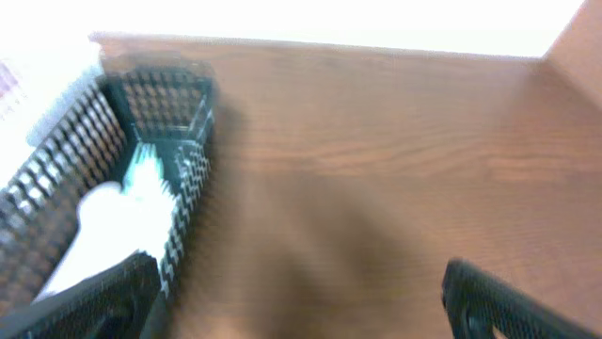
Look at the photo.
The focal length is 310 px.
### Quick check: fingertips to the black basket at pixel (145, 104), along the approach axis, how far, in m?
About 0.268 metres.

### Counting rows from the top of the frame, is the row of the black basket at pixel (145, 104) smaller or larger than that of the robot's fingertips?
Smaller.

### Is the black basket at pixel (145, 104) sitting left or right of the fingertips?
Left.

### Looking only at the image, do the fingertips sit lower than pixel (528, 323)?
No.

